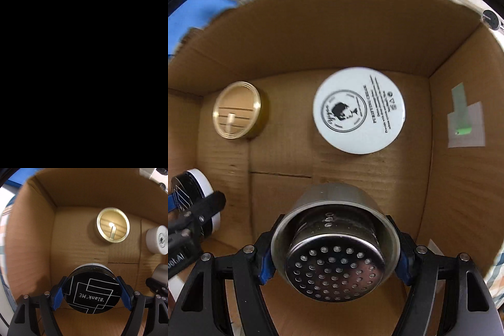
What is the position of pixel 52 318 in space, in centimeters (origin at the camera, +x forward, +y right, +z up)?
(4.0, -2.5, -4.9)

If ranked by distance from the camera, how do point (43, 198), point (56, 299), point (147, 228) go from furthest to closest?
point (147, 228) > point (43, 198) > point (56, 299)

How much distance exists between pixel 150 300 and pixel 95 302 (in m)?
0.066

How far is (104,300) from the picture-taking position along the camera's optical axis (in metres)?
0.082

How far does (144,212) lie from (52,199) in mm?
191

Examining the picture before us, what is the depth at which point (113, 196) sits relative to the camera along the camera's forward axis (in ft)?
0.338

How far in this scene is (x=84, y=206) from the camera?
147 mm

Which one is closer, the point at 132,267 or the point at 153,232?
the point at 153,232

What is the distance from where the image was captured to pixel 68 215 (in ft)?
0.499

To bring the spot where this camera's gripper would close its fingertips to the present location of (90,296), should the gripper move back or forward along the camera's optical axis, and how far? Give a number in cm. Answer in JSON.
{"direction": "back", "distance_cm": 4.5}

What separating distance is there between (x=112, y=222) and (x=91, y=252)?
0.228 feet

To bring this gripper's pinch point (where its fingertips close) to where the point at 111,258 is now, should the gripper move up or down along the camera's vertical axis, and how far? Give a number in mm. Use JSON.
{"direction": "up", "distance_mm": 28}

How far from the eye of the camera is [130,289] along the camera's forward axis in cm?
7.0

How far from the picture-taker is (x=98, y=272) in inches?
3.09

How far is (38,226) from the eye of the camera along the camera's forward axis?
106 mm

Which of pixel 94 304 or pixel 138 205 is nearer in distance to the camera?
pixel 94 304

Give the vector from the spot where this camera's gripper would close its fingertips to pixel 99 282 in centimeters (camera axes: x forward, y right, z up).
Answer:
(-4.8, 0.4, 0.9)

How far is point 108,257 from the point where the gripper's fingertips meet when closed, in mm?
54

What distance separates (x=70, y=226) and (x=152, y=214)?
0.615ft

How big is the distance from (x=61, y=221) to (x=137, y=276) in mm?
214

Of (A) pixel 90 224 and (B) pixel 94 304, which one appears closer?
(B) pixel 94 304

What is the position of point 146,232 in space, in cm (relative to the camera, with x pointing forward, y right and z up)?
(14.7, 15.0, 5.1)

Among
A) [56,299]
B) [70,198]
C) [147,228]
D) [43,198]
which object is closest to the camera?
[56,299]

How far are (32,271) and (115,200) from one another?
18.1 centimetres

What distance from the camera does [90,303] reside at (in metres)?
0.085

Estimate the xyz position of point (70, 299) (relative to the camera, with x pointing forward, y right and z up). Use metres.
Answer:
(0.087, -0.018, -0.059)

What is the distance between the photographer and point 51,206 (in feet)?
0.436
